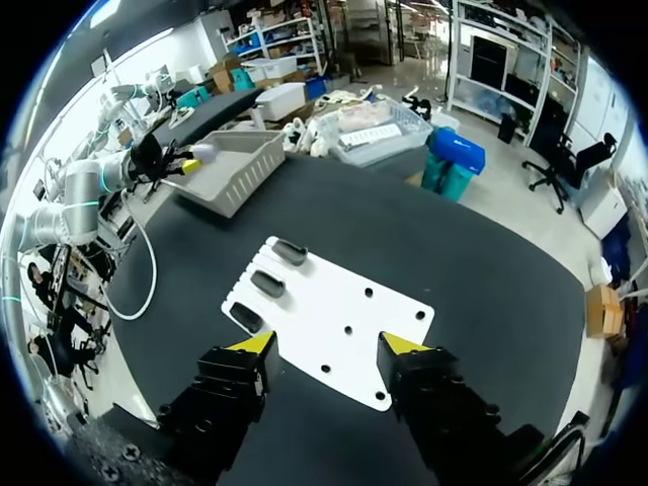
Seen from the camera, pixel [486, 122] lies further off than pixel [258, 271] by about 1.52m.
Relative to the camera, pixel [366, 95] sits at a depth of 1.04m.
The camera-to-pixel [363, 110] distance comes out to 0.77m.
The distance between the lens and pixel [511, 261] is 0.28m.
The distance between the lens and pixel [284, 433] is 0.22m.
